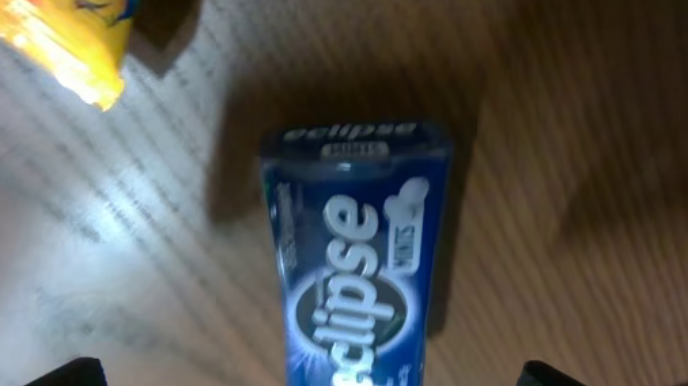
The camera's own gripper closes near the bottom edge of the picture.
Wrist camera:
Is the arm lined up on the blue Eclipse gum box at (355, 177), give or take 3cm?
nope
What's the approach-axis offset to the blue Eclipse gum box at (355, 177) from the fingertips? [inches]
Estimated 0.4in.
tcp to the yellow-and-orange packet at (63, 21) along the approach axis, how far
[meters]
Estimated 0.006m.
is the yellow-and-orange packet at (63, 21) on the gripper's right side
nope
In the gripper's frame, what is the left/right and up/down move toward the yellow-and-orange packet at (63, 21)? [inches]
The gripper should go 1.5in left and 2.8in up.
